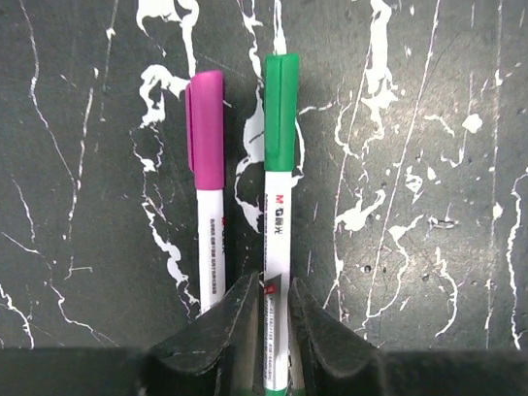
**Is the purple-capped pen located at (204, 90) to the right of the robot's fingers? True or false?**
False.

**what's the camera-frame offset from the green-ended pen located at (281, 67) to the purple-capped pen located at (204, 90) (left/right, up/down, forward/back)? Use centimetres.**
left: 2.7, down: 0.5 and forward: 0.7

